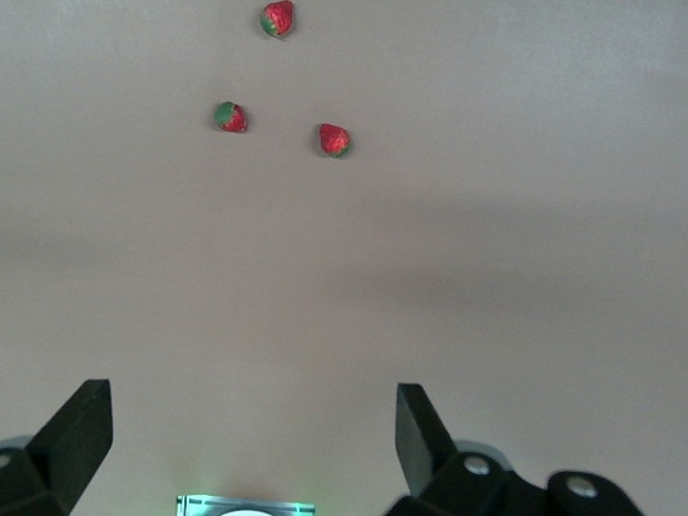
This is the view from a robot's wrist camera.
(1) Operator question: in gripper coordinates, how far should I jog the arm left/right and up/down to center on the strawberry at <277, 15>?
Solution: 0.1 in to the right and 8.8 in up
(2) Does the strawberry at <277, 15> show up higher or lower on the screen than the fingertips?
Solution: higher
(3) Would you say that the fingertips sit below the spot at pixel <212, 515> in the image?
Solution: no
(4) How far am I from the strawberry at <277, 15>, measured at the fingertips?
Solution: ~16.3 in
